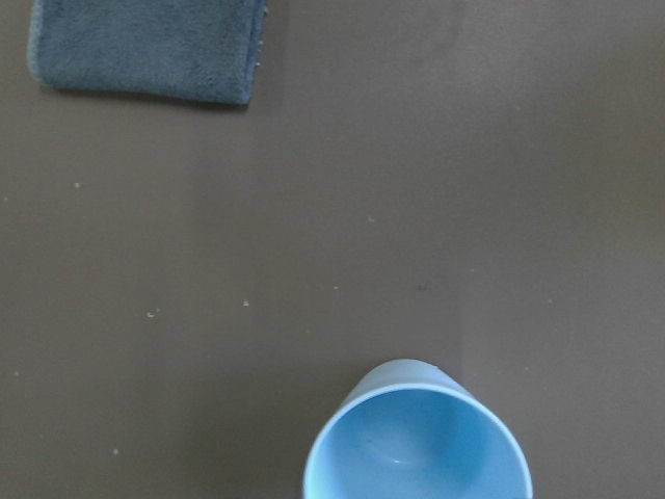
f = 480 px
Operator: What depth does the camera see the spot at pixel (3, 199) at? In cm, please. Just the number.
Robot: 27
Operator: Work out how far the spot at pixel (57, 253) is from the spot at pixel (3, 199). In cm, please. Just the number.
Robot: 5
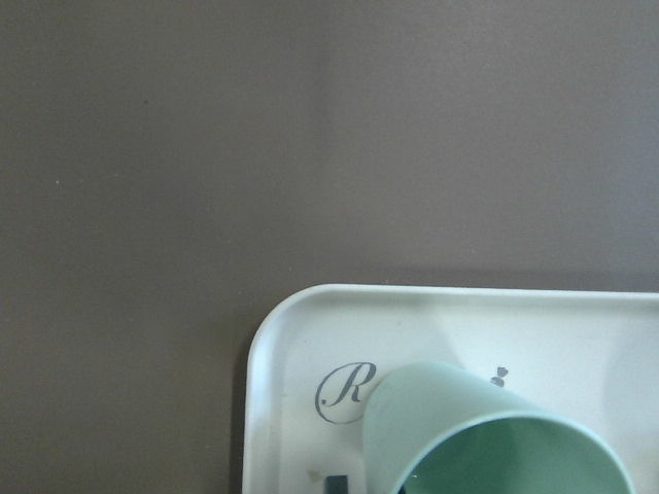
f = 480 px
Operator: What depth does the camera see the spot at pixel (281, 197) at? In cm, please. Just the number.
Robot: 21
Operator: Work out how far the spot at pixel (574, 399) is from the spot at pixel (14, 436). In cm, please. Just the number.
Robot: 26
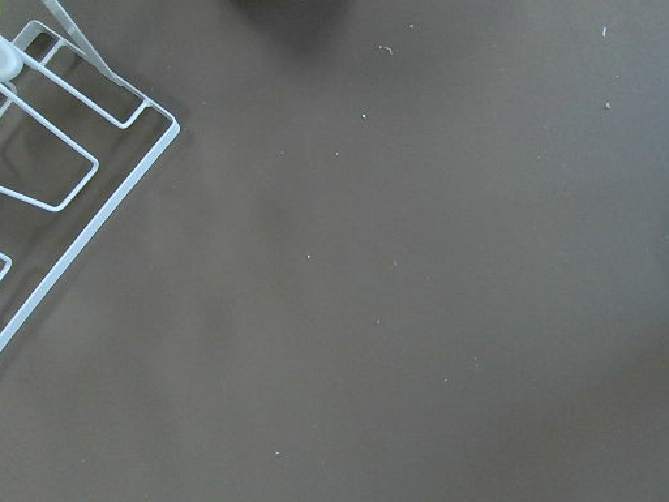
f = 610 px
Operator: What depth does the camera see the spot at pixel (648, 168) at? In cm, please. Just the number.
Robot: 43
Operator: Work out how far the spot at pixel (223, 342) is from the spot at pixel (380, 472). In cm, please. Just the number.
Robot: 13
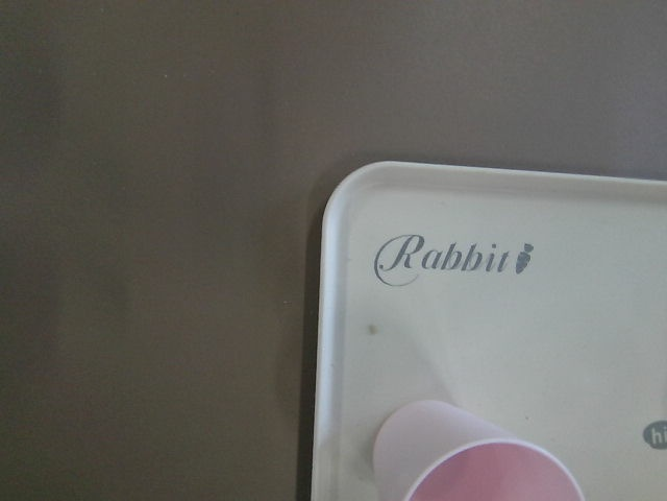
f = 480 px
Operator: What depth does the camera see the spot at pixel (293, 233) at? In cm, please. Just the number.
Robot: 25
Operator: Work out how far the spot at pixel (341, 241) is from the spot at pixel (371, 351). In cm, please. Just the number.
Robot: 6
